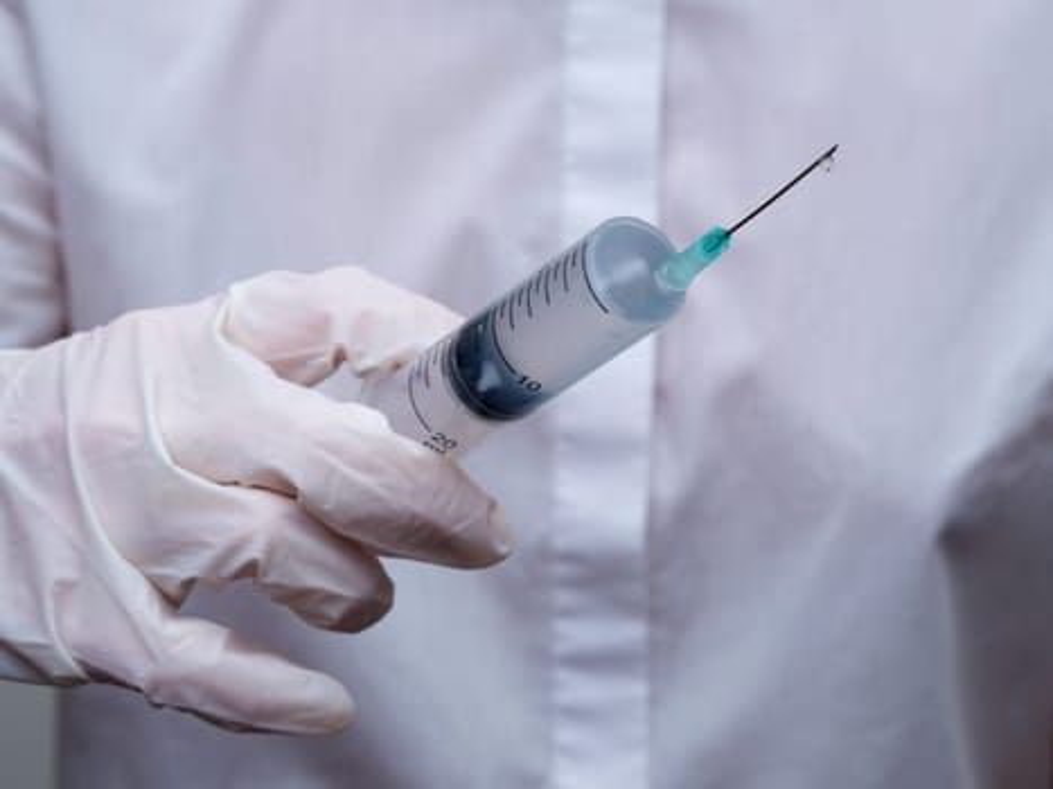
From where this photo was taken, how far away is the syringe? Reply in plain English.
It's roughly 38.6 centimeters from the lens.

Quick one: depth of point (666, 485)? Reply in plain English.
It's 44.0 centimeters away.

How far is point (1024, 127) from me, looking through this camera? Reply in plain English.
Its depth is about 42.9 centimeters.

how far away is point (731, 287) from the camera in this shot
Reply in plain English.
It's 44.0 centimeters away.

